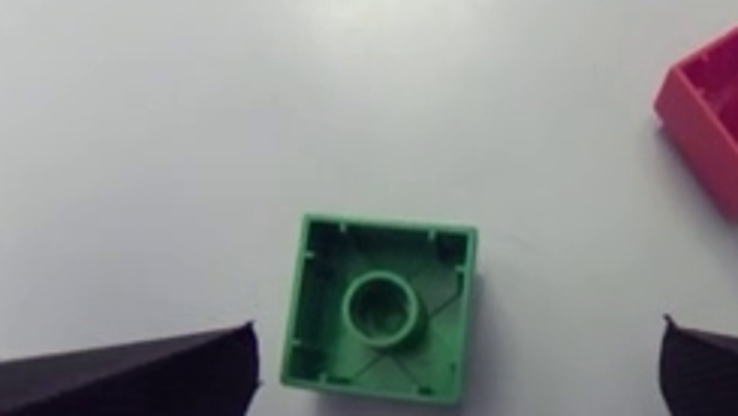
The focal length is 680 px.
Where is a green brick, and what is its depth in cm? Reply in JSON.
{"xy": [381, 287], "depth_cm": 11.3}
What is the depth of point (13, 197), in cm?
15.2
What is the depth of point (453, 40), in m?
0.158
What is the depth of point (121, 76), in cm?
16.1
